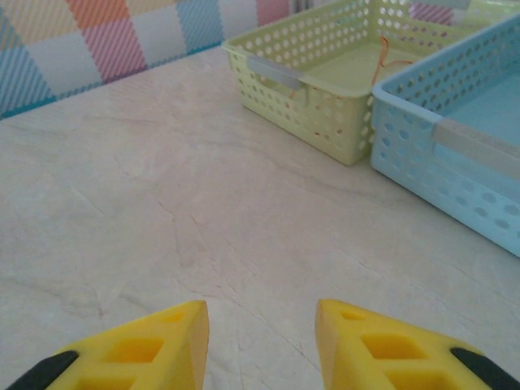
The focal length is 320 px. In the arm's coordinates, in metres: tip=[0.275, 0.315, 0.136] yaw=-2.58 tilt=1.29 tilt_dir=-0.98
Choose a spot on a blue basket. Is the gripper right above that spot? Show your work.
Blue basket: pixel (447, 119)
Spot straight below the gripper: below the picture
Offset right in the picture: about 0.124 m
Offset up in the picture: about 0.146 m
Picture right, in the arm's axes = (cos(yaw), sin(yaw)) = (cos(-2.58), sin(-2.58)) = (-0.846, -0.533)
Picture up, in the arm's axes = (-sin(yaw), cos(yaw)) = (0.533, -0.846)
Move = offset right * picture right + offset up * picture up = 0.124 * (-0.846, -0.533) + 0.146 * (0.533, -0.846) = (-0.027, -0.190) m
Goal = tip + move = (0.275, 0.315) + (-0.027, -0.190) = (0.248, 0.125) m
Distance to move = sqrt((-0.027)^2 + (-0.190)^2) = 0.192 m
Lined up (within 0.02 m)? 0.192 >= 0.02, so no
